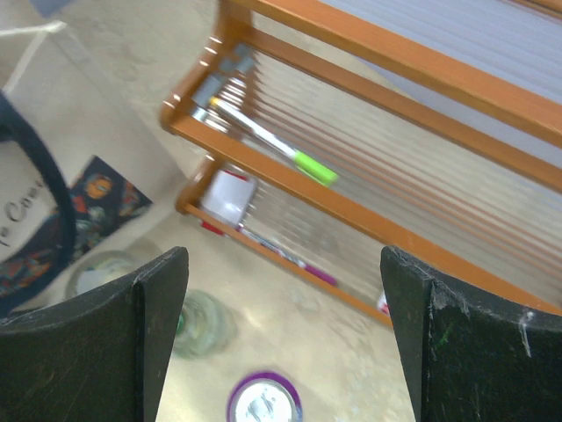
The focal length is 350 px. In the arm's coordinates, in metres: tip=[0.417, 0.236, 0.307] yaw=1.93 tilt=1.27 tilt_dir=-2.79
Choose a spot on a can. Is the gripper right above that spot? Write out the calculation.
Can: pixel (264, 397)
Where the gripper would land: (282, 316)
Error right in the picture ~ -0.016 m
Error up in the picture ~ -0.076 m
Picture right, in the arm's axes = (cos(yaw), sin(yaw)) = (cos(1.93), sin(1.93)) = (-0.352, 0.936)
Picture up, in the arm's axes = (-sin(yaw), cos(yaw)) = (-0.936, -0.352)
Move = error right * picture right + error up * picture up = -0.016 * (-0.352, 0.936) + (-0.076) * (-0.936, -0.352) = (0.077, 0.012) m
New position = tip + move = (0.417, 0.236) + (0.077, 0.012) = (0.494, 0.248) m
Distance to move = sqrt(0.077**2 + 0.012**2) = 0.078 m
Lined up (within 0.02 m)? 0.078 >= 0.02, so no
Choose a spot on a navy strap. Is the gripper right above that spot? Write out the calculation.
Navy strap: pixel (16, 129)
Where the gripper would land: (282, 316)
Error right in the picture ~ -0.169 m
Error up in the picture ~ 0.089 m
Picture right, in the arm's axes = (cos(yaw), sin(yaw)) = (cos(1.93), sin(1.93)) = (-0.352, 0.936)
Picture up, in the arm's axes = (-sin(yaw), cos(yaw)) = (-0.936, -0.352)
Move = error right * picture right + error up * picture up = -0.169 * (-0.352, 0.936) + 0.089 * (-0.936, -0.352) = (-0.024, -0.190) m
New position = tip + move = (0.417, 0.236) + (-0.024, -0.190) = (0.393, 0.046) m
Distance to move = sqrt((-0.024)**2 + (-0.190)**2) = 0.192 m
Lined up (within 0.02 m)? 0.192 >= 0.02, so no
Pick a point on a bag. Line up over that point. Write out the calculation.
Bag: pixel (89, 145)
Where the gripper would land: (282, 316)
Error right in the picture ~ -0.170 m
Error up in the picture ~ 0.127 m
Picture right, in the arm's axes = (cos(yaw), sin(yaw)) = (cos(1.93), sin(1.93)) = (-0.352, 0.936)
Picture up, in the arm's axes = (-sin(yaw), cos(yaw)) = (-0.936, -0.352)
Move = error right * picture right + error up * picture up = -0.170 * (-0.352, 0.936) + 0.127 * (-0.936, -0.352) = (-0.059, -0.204) m
New position = tip + move = (0.417, 0.236) + (-0.059, -0.204) = (0.358, 0.032) m
Distance to move = sqrt((-0.059)**2 + (-0.204)**2) = 0.212 m
Lined up to begin with (within 0.02 m)? 0.212 >= 0.02, so no
